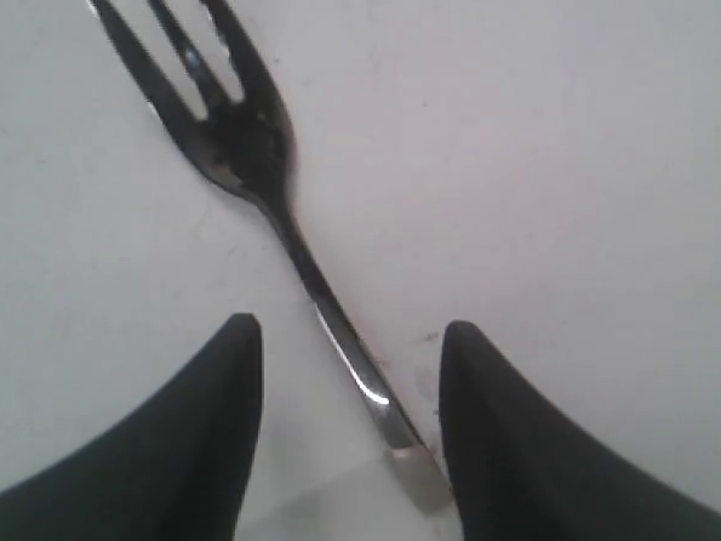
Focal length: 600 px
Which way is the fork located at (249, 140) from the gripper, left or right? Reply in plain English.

Left for the fork located at (249, 140).

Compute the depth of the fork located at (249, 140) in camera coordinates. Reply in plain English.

Approximately 12.5 centimetres.

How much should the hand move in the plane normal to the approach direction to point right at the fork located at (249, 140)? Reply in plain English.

Move the gripper 2.3 centimetres to the left and 4.6 centimetres up.

